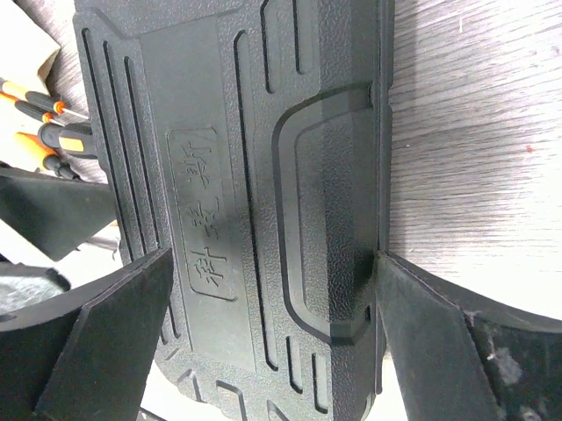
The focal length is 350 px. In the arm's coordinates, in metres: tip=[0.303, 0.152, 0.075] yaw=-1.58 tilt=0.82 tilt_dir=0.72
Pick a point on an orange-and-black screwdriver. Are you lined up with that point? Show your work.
Orange-and-black screwdriver: at (55, 104)
Where the gripper would land, going straight down: (271, 255)
Offset right in the image ~ -0.278 m
Offset up in the image ~ 0.066 m
Image right, in the arm's axes = (cos(yaw), sin(yaw)) = (cos(-1.58), sin(-1.58)) = (-0.009, -1.000)
Image up, in the arm's axes = (-sin(yaw), cos(yaw)) = (1.000, -0.009)
Move = offset right * image right + offset up * image up = -0.278 * (-0.009, -1.000) + 0.066 * (1.000, -0.009) = (0.069, 0.277) m
New position = tip + move = (0.303, 0.152) + (0.069, 0.277) = (0.372, 0.429) m
Length of the move = sqrt(0.069**2 + 0.277**2) = 0.285 m
Lined up (within 0.02 m)? 0.285 >= 0.02, so no
